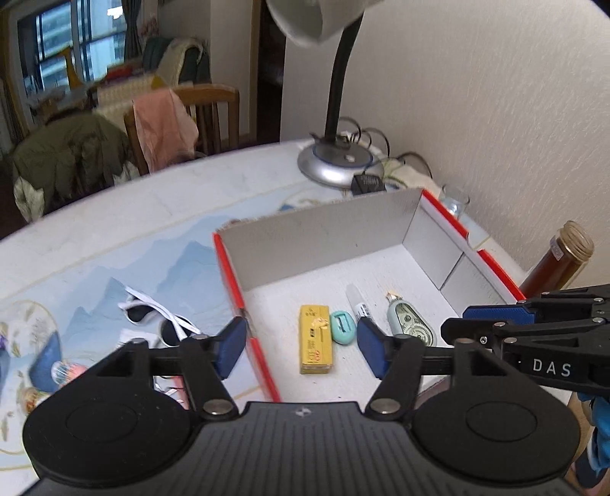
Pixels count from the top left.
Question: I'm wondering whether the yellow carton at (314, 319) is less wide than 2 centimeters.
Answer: Nope.

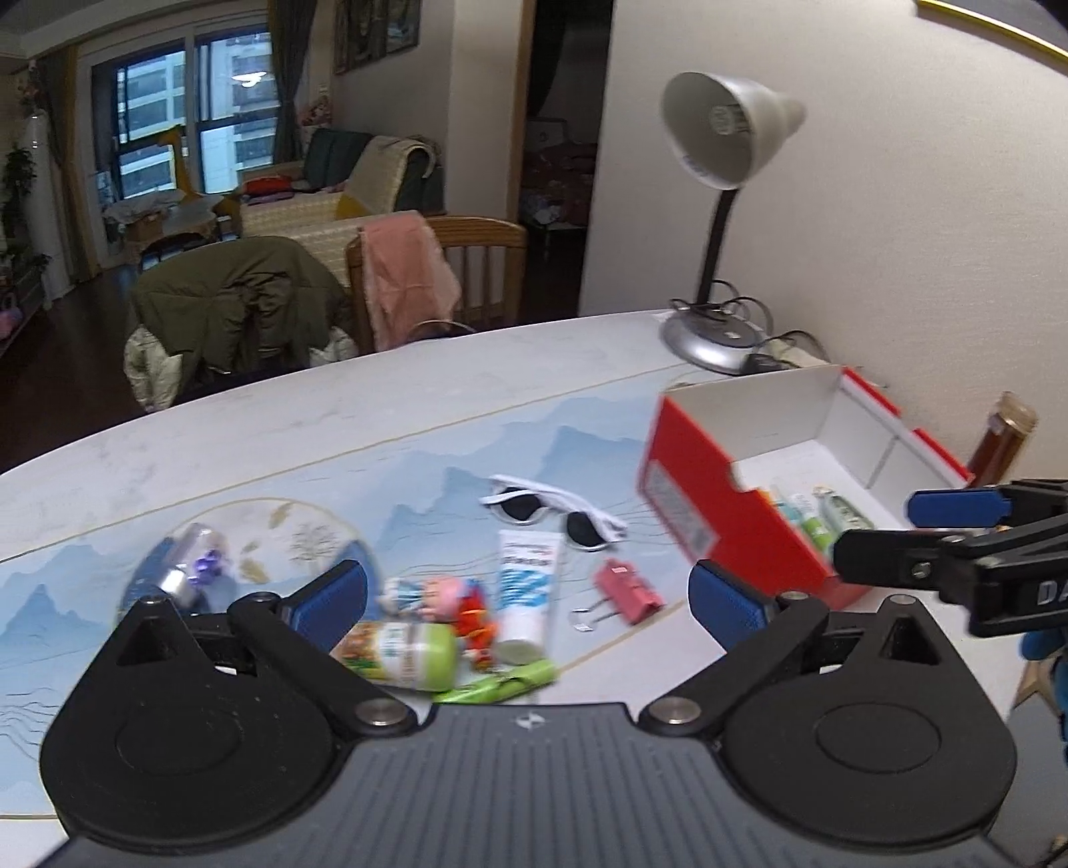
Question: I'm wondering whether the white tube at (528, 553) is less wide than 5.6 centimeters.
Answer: Yep.

